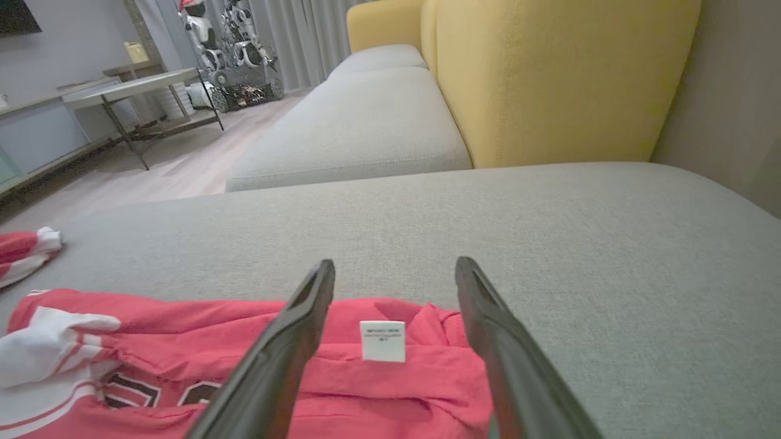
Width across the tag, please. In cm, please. 3
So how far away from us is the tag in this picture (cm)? 18
